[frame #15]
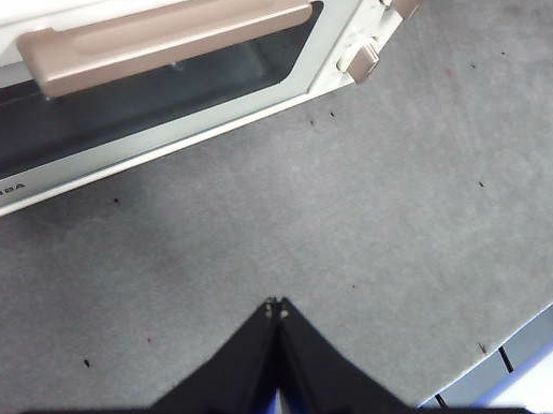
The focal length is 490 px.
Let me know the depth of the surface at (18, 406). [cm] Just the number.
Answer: 31.4
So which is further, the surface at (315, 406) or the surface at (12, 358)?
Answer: surface at (12, 358)
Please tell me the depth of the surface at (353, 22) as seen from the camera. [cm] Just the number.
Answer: 34.7
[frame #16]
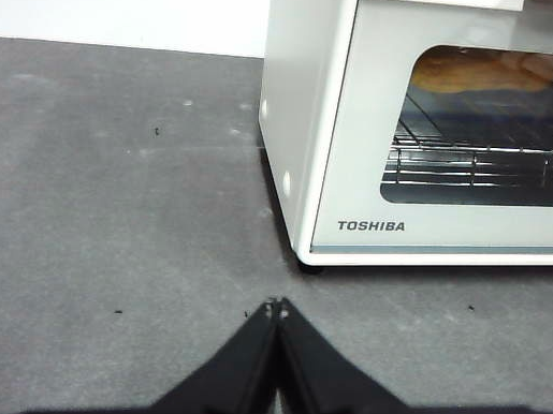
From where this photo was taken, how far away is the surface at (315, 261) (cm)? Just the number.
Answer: 28.7
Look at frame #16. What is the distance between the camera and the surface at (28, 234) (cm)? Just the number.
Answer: 31.8
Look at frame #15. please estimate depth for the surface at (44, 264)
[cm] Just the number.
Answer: 35.1
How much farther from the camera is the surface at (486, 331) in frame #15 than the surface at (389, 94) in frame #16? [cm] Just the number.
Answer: 19.4
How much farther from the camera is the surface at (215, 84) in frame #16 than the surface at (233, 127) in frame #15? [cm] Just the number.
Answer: 19.4
